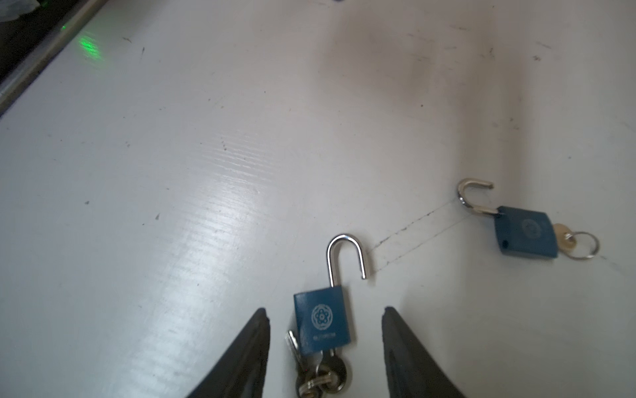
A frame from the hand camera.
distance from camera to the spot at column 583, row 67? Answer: 6.9 inches.
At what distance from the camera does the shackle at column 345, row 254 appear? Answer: 4.9 inches.
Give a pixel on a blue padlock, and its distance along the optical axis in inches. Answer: column 322, row 321, 4.1 inches
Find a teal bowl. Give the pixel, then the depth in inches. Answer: Teal bowl not visible.
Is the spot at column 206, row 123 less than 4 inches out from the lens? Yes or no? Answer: No.
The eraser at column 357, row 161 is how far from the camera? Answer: Not in view.
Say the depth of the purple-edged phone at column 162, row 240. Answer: Not in frame.
